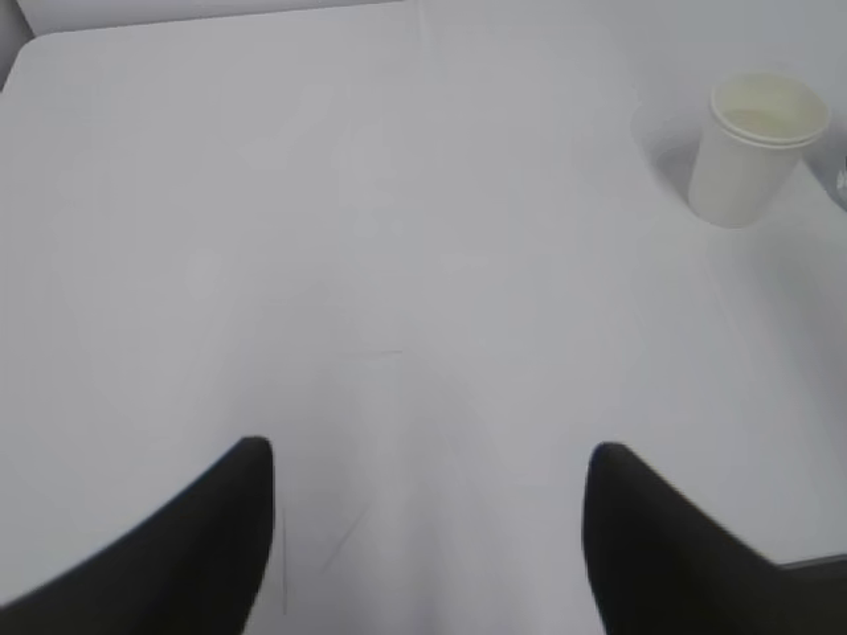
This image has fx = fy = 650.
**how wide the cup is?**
roughly 6.6 centimeters

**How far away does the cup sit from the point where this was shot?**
roughly 40.0 centimeters

